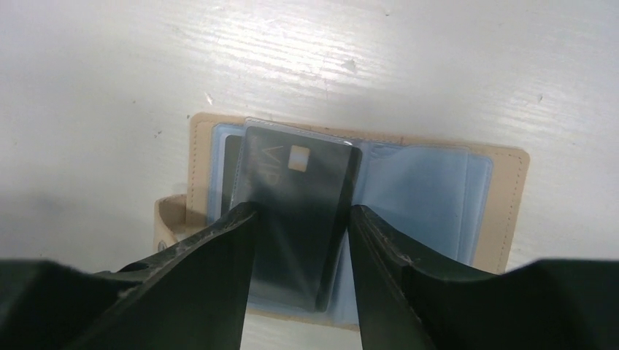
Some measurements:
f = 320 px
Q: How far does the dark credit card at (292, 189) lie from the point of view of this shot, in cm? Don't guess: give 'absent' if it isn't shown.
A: 14.8 cm
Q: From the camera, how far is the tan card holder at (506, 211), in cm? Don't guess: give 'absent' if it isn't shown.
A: 15.2 cm
